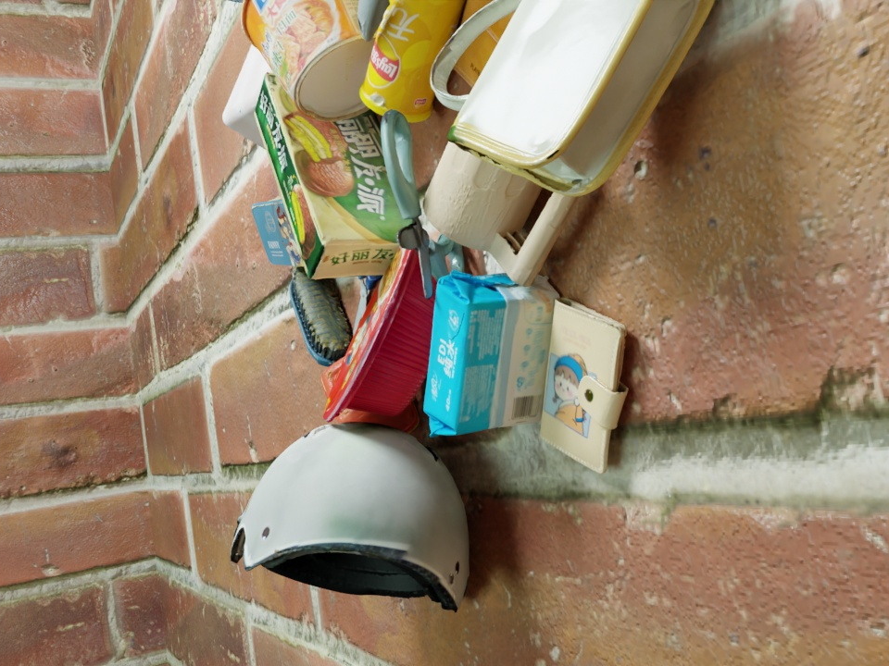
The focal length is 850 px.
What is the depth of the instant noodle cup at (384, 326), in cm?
79.2
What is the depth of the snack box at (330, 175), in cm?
89.9
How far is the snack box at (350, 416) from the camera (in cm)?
89.8
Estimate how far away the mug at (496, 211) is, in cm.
64.7
